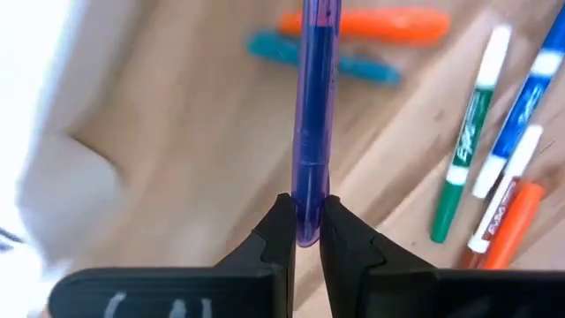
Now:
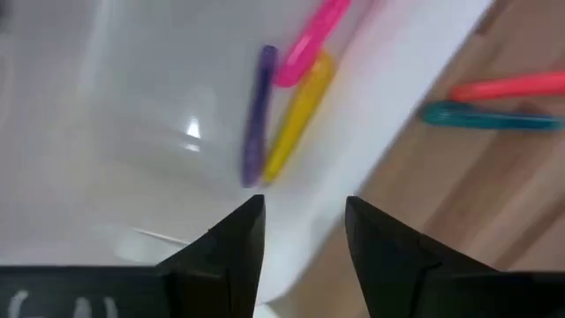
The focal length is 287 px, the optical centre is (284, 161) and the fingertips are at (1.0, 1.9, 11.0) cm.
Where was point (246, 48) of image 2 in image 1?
out of view
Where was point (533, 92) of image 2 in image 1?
[368, 33]
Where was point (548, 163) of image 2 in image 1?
[393, 125]
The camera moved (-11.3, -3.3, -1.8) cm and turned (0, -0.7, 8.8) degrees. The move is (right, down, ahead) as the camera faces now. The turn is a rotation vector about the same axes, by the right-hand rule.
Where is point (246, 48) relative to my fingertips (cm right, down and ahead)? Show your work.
Match in image 1: out of view, so can't triangulate
Estimated depth ≈ 16.5 cm
Right of the camera = (x - centre x) × depth / focal length = (246 - 284) × 16.5 / 287 = -2.2 cm
Down from the camera = (y - centre y) × depth / focal length = (48 - 161) × 16.5 / 287 = -6.5 cm
Offset = (right, down, depth) - fingertips = (-2.2, -6.5, 16.5) - (1.0, 1.9, 11.0) = (-3.2, -8.4, 5.5) cm
Between the fingers? no
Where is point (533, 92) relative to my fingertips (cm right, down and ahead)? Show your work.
Match in image 1: (368, 33)
Lens distortion: small
Without the rotation = (368, 33) rotated by (0, 0.7, -8.8) degrees = (351, 21)
Disparity in x = 351 - 533 = -182 px
Pixels from centre = 351 - 284 = 67 px
Depth = (focal length × move right - pixels from centre × move ahead) / disparity = (287 × (-11.3) - 67 × (-1.8)) / (-182) = (-3243.1 - (-120.6)) / (-182) = -3122.5 / (-182) = 17.2 cm
Right of the camera ≈ 15.2 cm
Down from the camera ≈ -4.2 cm
Offset = (right, down, depth) - fingertips = (15.2, -4.2, 17.2) - (1.0, 1.9, 11.0) = (14.2, -6.1, 6.2) cm
Between the fingers? no
